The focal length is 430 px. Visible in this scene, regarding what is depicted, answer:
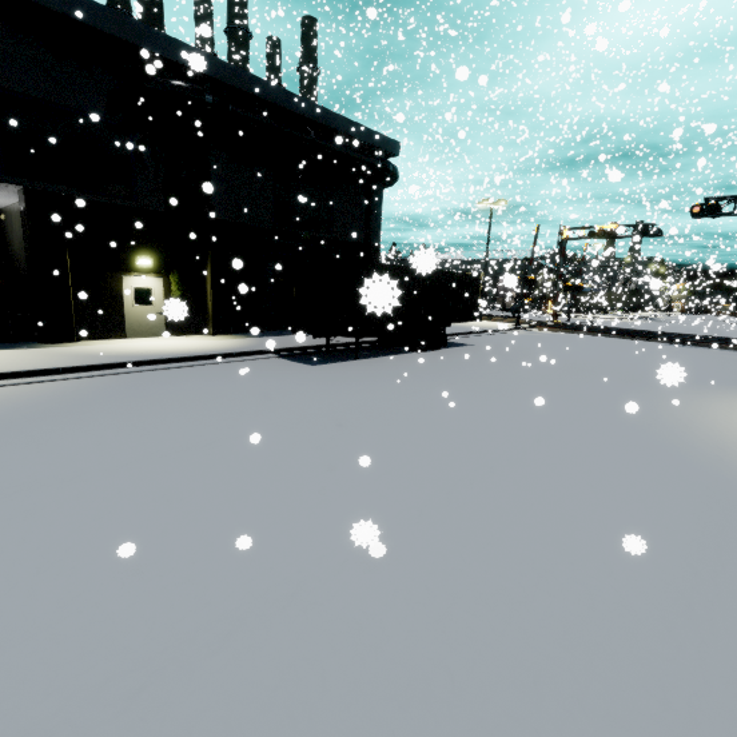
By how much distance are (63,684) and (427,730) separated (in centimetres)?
242

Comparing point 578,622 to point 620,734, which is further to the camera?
point 578,622

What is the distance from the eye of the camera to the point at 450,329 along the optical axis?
28168mm

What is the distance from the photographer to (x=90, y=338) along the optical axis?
15858 millimetres

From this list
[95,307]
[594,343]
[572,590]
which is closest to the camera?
[572,590]

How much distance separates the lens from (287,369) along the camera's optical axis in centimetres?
1376

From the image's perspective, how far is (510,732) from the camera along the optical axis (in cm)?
261

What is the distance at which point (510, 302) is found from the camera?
2806 inches

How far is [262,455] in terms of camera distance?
6737mm

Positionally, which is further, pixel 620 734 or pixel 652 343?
pixel 652 343

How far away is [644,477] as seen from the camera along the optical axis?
21.7 feet

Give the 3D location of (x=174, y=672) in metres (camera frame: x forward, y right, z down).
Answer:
(2.94, -1.36, 2.13)

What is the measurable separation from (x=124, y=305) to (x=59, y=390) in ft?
24.7

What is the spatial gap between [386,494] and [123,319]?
1499 centimetres

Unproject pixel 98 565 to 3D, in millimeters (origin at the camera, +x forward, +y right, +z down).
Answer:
(4003, -2541, 1863)

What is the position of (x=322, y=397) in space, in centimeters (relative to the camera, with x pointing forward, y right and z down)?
(1050, -113, 73)

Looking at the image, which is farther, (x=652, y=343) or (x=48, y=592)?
(x=652, y=343)

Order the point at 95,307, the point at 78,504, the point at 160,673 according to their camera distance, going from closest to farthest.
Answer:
the point at 160,673 → the point at 78,504 → the point at 95,307

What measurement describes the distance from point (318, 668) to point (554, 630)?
1.94m

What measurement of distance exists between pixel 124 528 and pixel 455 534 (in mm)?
3648

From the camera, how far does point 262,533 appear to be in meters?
4.64

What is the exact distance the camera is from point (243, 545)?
387 centimetres

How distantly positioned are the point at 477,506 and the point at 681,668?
255 centimetres
